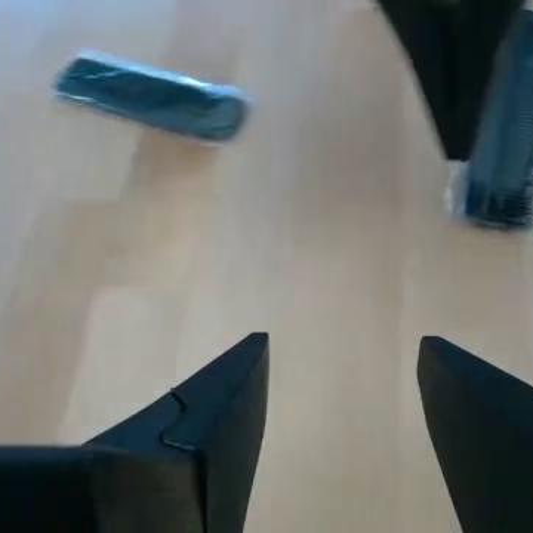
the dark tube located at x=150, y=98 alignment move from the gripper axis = 93 millimeters to the left and 55 millimeters up.
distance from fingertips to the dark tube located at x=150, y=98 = 215 millimeters.
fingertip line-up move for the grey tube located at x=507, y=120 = 84 millimeters to the right and 46 millimeters up.
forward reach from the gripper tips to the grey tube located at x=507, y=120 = 132 millimeters.
